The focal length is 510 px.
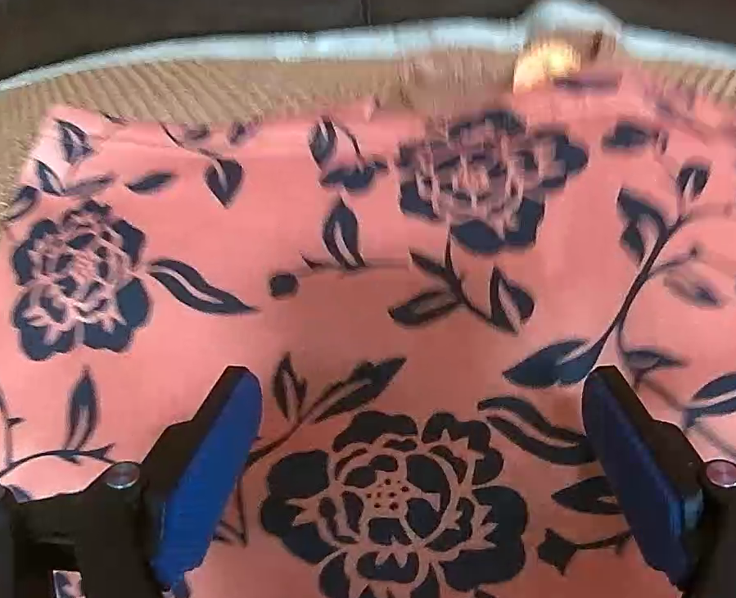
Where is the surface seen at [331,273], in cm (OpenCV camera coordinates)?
(-1.3, -0.9, 18.0)

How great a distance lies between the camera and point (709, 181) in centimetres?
15.9

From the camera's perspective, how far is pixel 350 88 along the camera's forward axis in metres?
0.270

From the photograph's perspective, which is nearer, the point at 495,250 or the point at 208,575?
the point at 208,575

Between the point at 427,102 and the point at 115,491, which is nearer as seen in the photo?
the point at 115,491

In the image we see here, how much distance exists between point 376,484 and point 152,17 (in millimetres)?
371

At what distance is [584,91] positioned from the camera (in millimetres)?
188

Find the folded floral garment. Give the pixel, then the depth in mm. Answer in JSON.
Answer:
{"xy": [462, 300], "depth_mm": 165}

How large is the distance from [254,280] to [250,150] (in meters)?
0.071

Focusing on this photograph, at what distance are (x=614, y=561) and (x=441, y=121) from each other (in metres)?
0.185

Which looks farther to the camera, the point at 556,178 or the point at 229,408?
the point at 556,178

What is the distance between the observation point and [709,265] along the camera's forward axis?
14.2 cm

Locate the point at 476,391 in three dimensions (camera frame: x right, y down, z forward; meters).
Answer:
(0.032, 0.028, 0.149)

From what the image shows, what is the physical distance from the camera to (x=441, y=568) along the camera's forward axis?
12.4cm

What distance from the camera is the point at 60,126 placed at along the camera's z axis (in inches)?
8.11

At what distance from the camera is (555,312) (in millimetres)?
153

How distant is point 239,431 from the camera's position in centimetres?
10.7

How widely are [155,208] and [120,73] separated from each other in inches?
6.92
